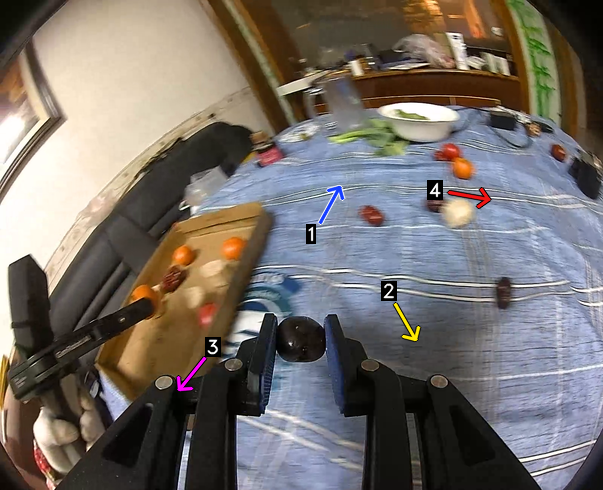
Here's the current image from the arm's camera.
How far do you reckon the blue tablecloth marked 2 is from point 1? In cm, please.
Approx. 24.5 cm.
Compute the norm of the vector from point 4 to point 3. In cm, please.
Approx. 33.4 cm.
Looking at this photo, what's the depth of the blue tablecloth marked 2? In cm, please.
Approx. 15.8 cm.
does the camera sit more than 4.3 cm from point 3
Yes.
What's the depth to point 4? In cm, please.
Approx. 20.6 cm.
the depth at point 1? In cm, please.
Approx. 33.1 cm.
